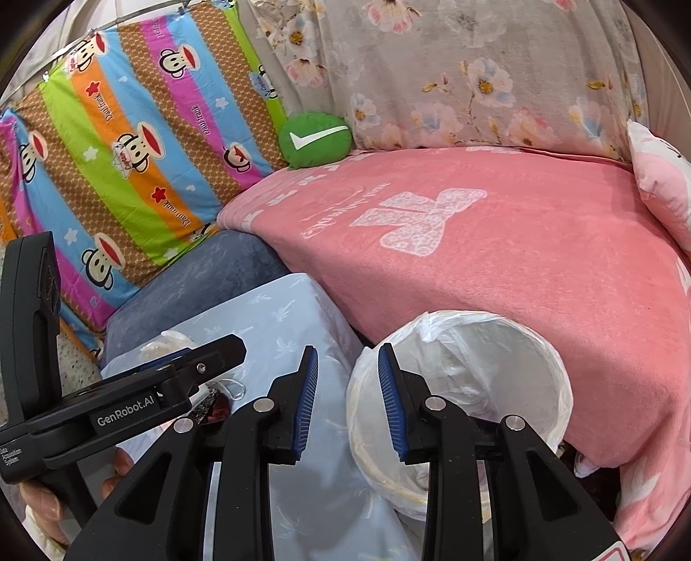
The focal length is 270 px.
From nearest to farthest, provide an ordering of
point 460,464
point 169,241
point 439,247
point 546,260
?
point 460,464 < point 546,260 < point 439,247 < point 169,241

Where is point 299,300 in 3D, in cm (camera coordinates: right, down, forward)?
(-8.6, 1.9, 48.2)

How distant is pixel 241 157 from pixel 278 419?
1.202 metres

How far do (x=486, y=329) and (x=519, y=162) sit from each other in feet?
1.833

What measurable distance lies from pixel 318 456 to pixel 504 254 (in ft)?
1.198

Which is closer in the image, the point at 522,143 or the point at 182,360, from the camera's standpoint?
the point at 182,360

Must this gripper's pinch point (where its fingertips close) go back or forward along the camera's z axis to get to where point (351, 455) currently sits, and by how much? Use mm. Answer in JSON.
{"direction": "forward", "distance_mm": 110}

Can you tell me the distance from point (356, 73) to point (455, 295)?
99.2 centimetres

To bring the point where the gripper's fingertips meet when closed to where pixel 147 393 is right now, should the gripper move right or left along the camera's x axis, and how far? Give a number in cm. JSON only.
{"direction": "left", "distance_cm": 8.0}

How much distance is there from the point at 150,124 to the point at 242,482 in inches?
46.00

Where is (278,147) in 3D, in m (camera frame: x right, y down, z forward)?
(-0.337, -0.702, 1.151)

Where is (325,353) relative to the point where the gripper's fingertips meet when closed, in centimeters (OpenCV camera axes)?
(-3.2, 5.2, 23.9)

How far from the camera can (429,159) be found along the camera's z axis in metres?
0.763

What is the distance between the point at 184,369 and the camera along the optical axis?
0.104 m

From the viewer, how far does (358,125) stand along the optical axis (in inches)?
40.39

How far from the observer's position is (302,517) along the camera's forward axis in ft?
0.641

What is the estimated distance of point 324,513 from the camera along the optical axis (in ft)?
0.639

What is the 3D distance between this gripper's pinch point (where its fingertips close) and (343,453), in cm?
17.8

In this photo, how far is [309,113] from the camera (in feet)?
3.603

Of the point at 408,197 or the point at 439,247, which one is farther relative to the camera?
the point at 408,197

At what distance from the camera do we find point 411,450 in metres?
0.067

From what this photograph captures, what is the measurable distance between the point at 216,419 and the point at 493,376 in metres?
0.404

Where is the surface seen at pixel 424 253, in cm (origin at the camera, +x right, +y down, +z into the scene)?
(11.9, -5.7, 40.2)

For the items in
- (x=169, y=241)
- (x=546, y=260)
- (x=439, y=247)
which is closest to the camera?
(x=546, y=260)

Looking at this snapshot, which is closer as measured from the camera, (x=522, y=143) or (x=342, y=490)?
(x=342, y=490)

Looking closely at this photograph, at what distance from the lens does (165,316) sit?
66.7 centimetres

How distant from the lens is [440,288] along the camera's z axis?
35.5 centimetres
